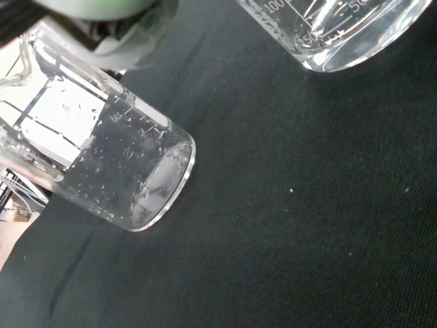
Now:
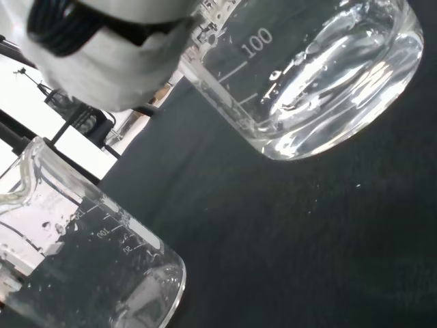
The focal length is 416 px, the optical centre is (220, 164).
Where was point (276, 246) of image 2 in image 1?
[274, 113]
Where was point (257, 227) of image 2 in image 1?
[259, 98]
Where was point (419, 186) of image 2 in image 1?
[412, 35]
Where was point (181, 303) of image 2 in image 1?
[191, 175]
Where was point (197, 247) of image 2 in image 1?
[206, 125]
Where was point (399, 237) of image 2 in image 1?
[385, 88]
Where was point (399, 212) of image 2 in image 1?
[390, 63]
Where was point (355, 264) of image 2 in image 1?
[342, 119]
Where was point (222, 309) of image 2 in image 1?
[225, 174]
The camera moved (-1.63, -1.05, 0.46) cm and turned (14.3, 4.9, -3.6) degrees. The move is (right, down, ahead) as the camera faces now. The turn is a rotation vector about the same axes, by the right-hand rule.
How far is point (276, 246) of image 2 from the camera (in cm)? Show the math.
Match in image 1: (274, 113)
Lens distortion: small
Without the rotation = (274, 113) rotated by (-14.3, -4.9, 3.6) degrees = (238, 220)
Shift in x = 238 - 276 = -38 px
Pixels from centre = 238 - 220 = 18 px
Depth = (focal length * move right - pixels from centre * move ahead) / shift = (416 * (-1.63) - 18 * 0.46) / (-38) = (-678.08 - 8.28) / (-38) = -686.36 / (-38) = 18.1 cm
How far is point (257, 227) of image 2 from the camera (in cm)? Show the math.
Match in image 1: (259, 98)
Lens distortion: small
Without the rotation = (259, 98) rotated by (-14.3, -4.9, 3.6) degrees = (224, 204)
Shift in x = 224 - 257 = -33 px
Pixels from centre = 224 - 220 = 4 px
Depth = (focal length * move right - pixels from centre * move ahead) / shift = (416 * (-1.63) - 4 * 0.46) / (-33) = (-678.08 - 1.84) / (-33) = -679.92 / (-33) = 20.6 cm
